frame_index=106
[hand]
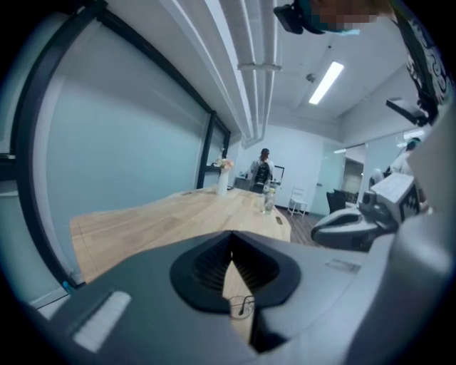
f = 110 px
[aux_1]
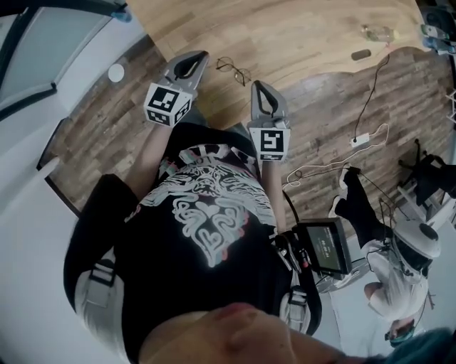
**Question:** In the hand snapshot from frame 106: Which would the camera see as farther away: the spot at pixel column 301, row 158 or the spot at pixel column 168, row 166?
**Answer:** The spot at pixel column 301, row 158.

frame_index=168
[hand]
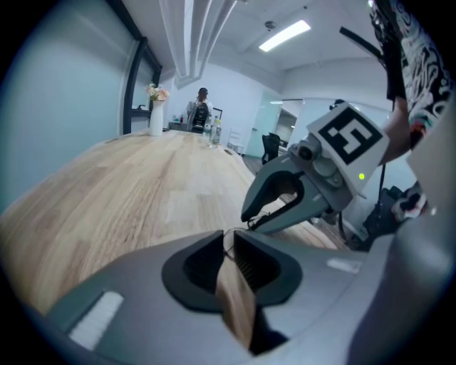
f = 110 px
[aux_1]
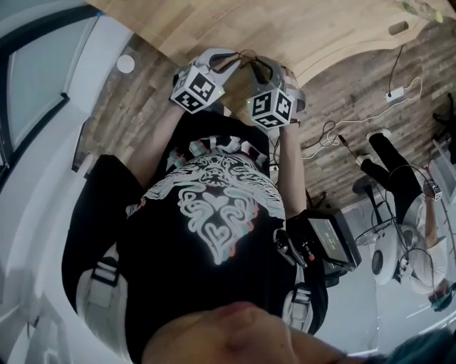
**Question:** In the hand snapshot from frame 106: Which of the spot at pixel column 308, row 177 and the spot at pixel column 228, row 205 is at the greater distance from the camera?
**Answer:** The spot at pixel column 308, row 177.

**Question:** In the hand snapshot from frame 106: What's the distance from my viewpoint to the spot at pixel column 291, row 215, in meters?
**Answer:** About 2.81 m.

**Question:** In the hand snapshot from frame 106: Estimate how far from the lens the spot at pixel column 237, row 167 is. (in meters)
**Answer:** About 2.71 m.

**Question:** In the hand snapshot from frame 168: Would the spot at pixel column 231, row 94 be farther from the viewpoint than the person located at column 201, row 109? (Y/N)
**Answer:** Y.

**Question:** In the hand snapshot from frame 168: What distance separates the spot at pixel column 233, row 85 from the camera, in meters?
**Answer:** About 2.62 m.

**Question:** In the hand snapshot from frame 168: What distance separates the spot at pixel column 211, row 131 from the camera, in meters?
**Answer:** About 0.63 m.

